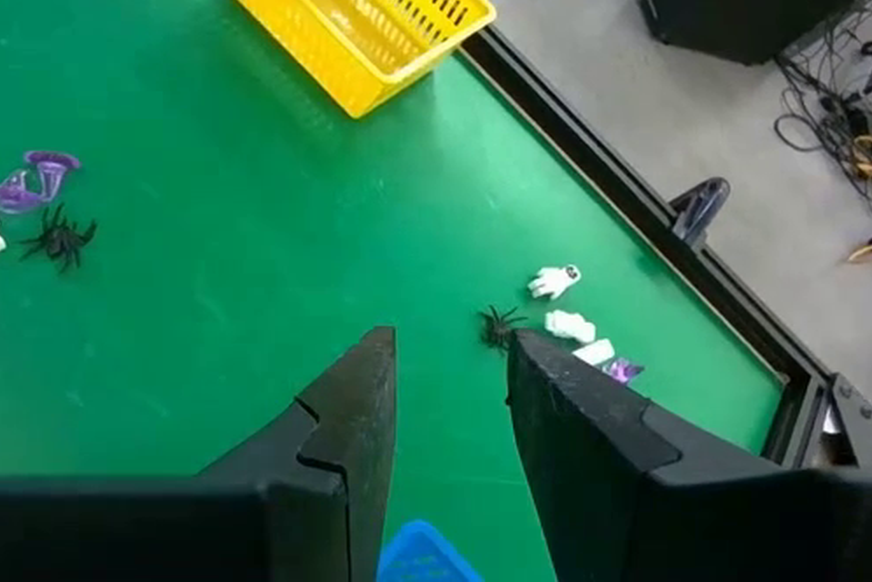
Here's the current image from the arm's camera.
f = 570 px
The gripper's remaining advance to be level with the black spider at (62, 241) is 152mm.
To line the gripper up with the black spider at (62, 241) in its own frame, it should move 172mm left and 26mm down.
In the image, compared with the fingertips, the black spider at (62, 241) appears higher.
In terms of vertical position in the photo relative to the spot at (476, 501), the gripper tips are further up.
